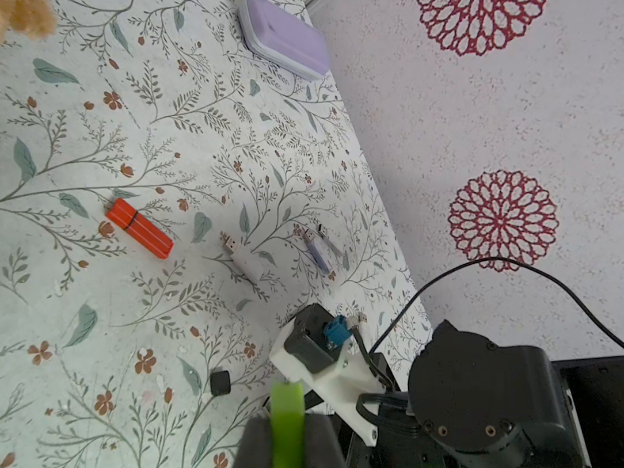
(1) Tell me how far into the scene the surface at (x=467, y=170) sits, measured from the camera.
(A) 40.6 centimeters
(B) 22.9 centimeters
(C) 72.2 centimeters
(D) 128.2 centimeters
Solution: C
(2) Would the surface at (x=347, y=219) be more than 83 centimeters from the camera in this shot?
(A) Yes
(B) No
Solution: B
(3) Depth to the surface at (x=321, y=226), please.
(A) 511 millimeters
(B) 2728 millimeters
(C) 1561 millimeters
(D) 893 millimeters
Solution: A
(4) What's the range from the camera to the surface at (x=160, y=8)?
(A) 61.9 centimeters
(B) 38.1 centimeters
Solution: B
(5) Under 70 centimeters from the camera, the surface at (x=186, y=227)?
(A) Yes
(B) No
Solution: A
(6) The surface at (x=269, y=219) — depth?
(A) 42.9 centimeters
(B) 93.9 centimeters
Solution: A
